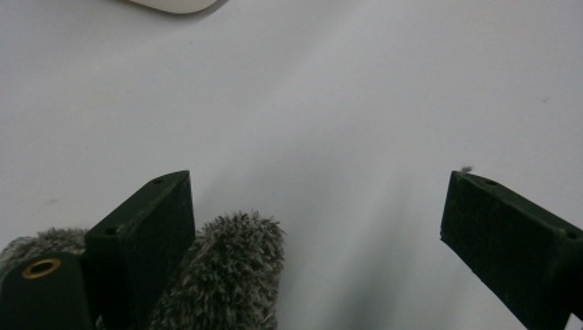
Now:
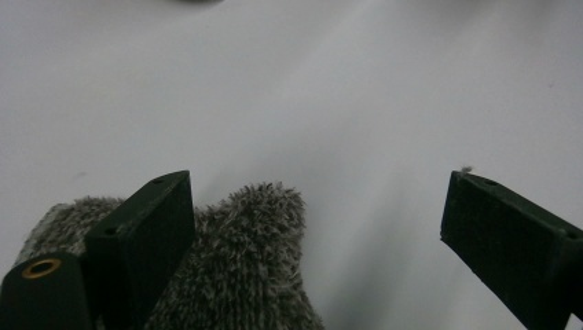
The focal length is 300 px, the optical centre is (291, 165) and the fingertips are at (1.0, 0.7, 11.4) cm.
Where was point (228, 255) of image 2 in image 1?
[196, 296]
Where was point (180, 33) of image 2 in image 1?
[165, 49]
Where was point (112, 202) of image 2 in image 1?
[77, 234]
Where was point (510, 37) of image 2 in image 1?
[509, 43]
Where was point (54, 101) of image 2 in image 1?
[28, 122]
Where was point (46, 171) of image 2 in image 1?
[15, 197]
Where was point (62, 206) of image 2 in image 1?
[23, 241]
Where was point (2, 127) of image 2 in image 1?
out of view
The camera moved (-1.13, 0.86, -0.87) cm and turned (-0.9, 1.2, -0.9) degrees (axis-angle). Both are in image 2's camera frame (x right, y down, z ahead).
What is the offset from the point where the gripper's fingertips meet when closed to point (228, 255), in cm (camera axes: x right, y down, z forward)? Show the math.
In image 1: (196, 296)
Lens distortion: small
With the camera's turn undone = (196, 296) rotated by (0.9, -1.2, 0.9) degrees = (188, 290)
Parallax in x = 188 - 228 = -40 px
Pixels from centre = 188 - 291 = -103 px
Depth = (focal length * move right - pixels from centre * move ahead) / parallax = (300 * (-1.13) - (-103) * (-0.87)) / (-40) = (-339 - 89.61) / (-40) = -428.61 / (-40) = 10.7 cm
Right of the camera = (x - centre x) * depth / focal length = (228 - 291) * 10.7 / 300 = -2.2 cm
Down from the camera = (y - centre y) * depth / focal length = (255 - 165) * 10.7 / 300 = 3.2 cm
From the fingertips = (right, down, depth) - fingertips = (-2.2, 3.2, 10.7) - (1.0, 0.7, 11.4) = (-3.2, 2.5, -0.7) cm
Between the fingers? no
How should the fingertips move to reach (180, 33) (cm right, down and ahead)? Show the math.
In image 1: (165, 49)
Lens distortion: small
With the camera's turn undone = (165, 49) rotated by (0.9, -1.2, 0.9) degrees = (159, 40)
Parallax in x = 159 - 180 = -21 px
Pixels from centre = 159 - 291 = -132 px
Depth = (focal length * move right - pixels from centre * move ahead) / parallax = (300 * (-1.13) - (-132) * (-0.87)) / (-21) = (-339 - 114.84) / (-21) = -453.84 / (-21) = 21.6 cm
Right of the camera = (x - centre x) * depth / focal length = (180 - 291) * 21.6 / 300 = -8.0 cm
Down from the camera = (y - centre y) * depth / focal length = (33 - 165) * 21.6 / 300 = -9.5 cm
From the fingertips = (right, down, depth) - fingertips = (-8.0, -9.5, 21.6) - (1.0, 0.7, 11.4) = (-9.0, -10.2, 10.2) cm
Between the fingers? no
